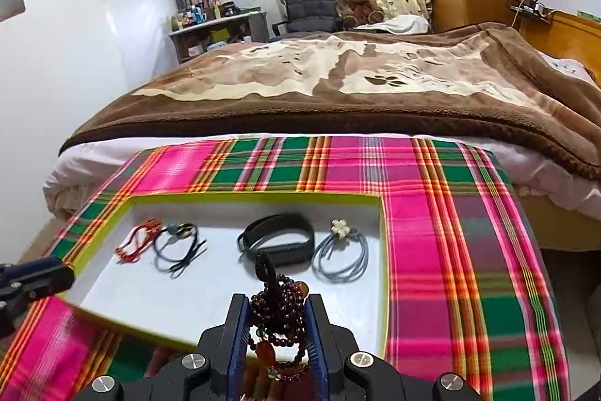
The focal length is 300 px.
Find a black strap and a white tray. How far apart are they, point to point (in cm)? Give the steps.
Black strap: at (264, 228), depth ~ 26.9 cm
White tray: at (137, 298), depth ~ 24.7 cm
Offset in the image plane ~ 13.2 cm
Depth offset = 26.9 - 24.7 = 2.2 cm
Total distance = sqrt(offset in the image plane**2 + depth offset**2) = sqrt(13.2**2 + 2.2**2) = 13.4 cm
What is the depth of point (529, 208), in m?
0.44
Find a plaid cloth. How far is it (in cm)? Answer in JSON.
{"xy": [471, 300], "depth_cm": 18.7}
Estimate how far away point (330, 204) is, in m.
0.26
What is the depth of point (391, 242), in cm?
24.9
